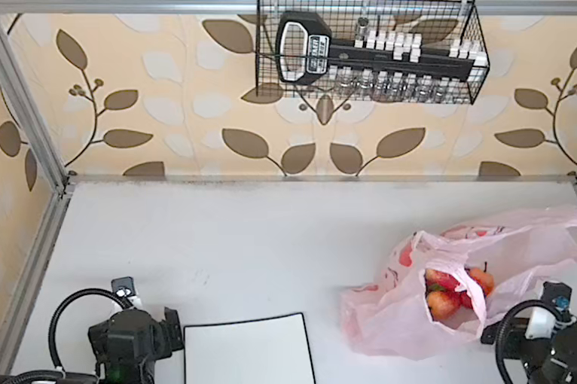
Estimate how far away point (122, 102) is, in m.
1.119
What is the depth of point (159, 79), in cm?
107.9
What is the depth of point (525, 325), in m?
0.815
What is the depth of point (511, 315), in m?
0.725
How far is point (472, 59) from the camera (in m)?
0.841
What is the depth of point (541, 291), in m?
0.801
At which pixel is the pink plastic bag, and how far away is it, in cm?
(451, 278), 63.3 cm
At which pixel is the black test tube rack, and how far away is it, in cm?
(306, 53), 86.5 cm
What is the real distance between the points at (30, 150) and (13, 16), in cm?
29.0
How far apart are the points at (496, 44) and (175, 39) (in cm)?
58.3
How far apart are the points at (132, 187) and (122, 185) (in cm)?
2.2
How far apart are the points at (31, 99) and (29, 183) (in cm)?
17.4
